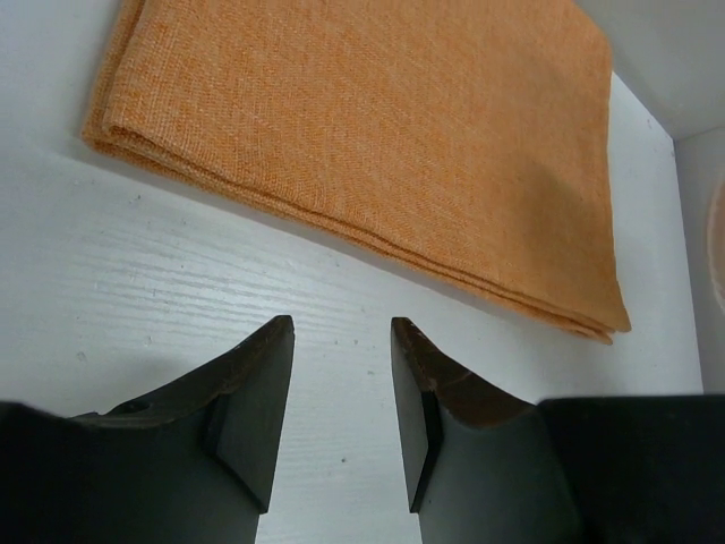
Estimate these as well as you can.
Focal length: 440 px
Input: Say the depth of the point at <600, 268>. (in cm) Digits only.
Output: 42.4
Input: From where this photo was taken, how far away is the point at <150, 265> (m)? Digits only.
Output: 0.187
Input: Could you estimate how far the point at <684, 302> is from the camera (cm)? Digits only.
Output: 63.4
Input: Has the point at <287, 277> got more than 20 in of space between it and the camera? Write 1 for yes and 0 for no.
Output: 0
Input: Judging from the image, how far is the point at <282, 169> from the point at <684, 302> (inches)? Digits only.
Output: 26.1
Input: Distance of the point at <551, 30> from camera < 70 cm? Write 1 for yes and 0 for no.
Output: 1
